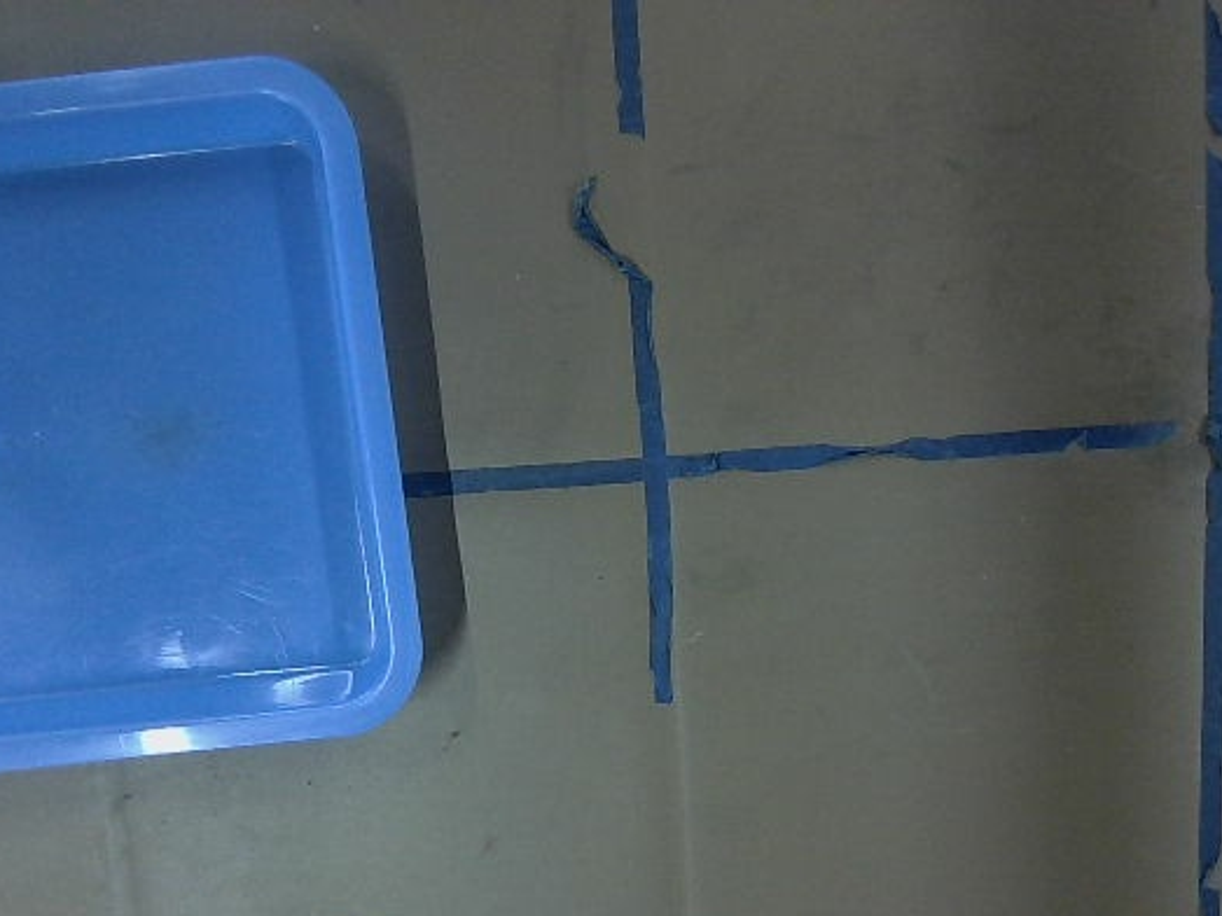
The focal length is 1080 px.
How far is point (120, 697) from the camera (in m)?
0.463
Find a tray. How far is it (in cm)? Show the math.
Pixel: (386, 421)
Opposite edges: (77, 77), (146, 755)
Size in pixels = √((146 - 77)² + (755 - 77)²) = 682 px
True size ≈ 26.4 cm
Depth = focal length · true size / size in pixels = 1080 · 26.4 / 682 = 41.8 cm
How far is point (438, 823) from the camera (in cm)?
47.6
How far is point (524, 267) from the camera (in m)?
0.442
